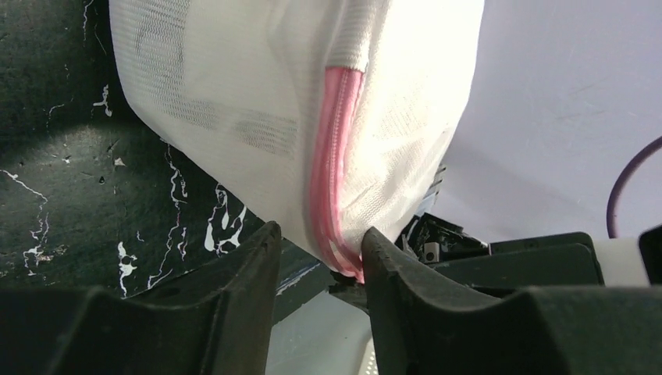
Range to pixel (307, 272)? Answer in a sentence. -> The camera sees pixel (307, 272) at a depth of 41.2 centimetres.
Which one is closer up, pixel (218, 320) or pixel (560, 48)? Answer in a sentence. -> For pixel (218, 320) versus pixel (560, 48), closer to the camera is pixel (218, 320).
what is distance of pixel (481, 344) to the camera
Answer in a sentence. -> The distance from the camera to pixel (481, 344) comes out to 4.0 centimetres.
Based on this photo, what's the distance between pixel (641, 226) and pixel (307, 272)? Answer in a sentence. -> Pixel (307, 272) lies at a distance from pixel (641, 226) of about 55.7 centimetres.
